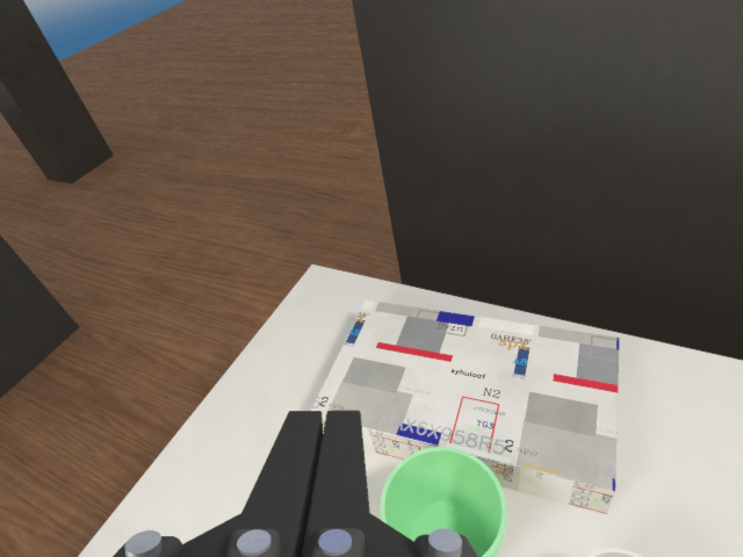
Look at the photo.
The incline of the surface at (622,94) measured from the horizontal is 90°.
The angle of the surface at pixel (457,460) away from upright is 3°.
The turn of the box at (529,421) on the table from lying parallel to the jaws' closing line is 21°.
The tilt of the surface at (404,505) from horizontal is 76°.
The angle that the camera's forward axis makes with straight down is 48°.
